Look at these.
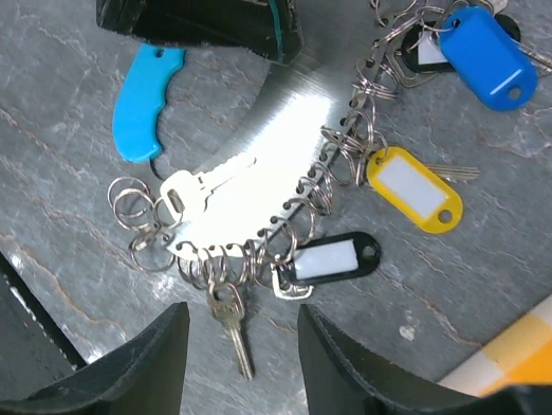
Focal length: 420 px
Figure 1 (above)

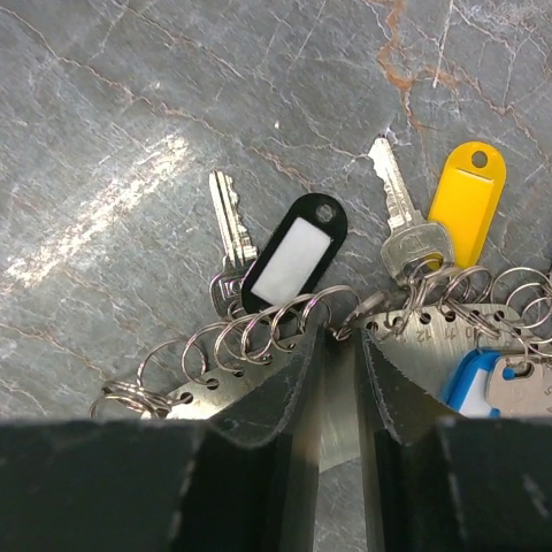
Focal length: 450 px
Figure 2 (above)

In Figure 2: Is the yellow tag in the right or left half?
right
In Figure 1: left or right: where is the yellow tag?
right
